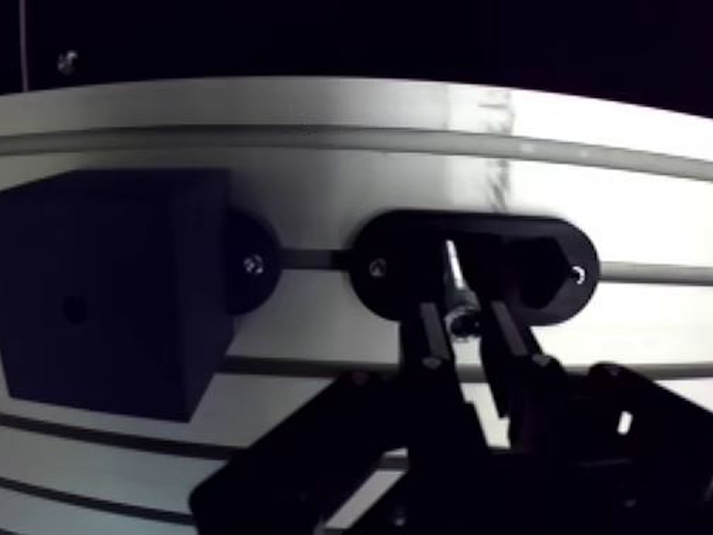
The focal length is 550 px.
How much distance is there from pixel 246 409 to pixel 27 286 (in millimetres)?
122

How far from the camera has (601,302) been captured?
8.92 inches

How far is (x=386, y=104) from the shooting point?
0.21 m

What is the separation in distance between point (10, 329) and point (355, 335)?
0.14 meters

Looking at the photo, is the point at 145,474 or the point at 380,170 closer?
the point at 380,170

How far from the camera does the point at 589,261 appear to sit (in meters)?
0.21

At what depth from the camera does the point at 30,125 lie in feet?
0.69

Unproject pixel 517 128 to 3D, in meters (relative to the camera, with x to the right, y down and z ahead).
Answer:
(0.064, -0.056, 0.207)

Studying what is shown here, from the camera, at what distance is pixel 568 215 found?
0.709ft

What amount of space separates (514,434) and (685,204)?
0.15 metres

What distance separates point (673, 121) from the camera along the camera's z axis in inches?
8.03

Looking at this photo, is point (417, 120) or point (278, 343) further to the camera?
point (278, 343)

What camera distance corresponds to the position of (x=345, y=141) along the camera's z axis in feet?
0.71

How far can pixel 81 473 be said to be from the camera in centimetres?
26.2

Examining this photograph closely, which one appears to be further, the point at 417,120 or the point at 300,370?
the point at 300,370

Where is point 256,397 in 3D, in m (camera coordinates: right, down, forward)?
(-0.046, 0.060, 0.244)

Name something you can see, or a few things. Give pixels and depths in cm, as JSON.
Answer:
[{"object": "black oval holder plate", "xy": [392, 265], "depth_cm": 21.3}, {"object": "black block", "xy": [98, 290], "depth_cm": 15.5}]

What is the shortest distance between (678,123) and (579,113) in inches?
1.94
